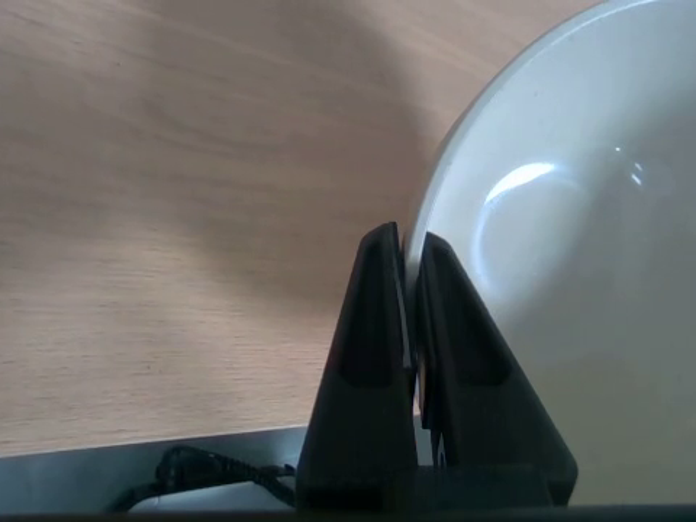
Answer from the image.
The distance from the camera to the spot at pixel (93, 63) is 127 mm.
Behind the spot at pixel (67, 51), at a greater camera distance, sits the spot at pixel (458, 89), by 83 mm.
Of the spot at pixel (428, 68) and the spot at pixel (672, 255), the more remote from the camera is the spot at pixel (428, 68).
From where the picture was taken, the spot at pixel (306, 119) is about 160 mm away.
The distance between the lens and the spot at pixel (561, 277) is 177 mm.
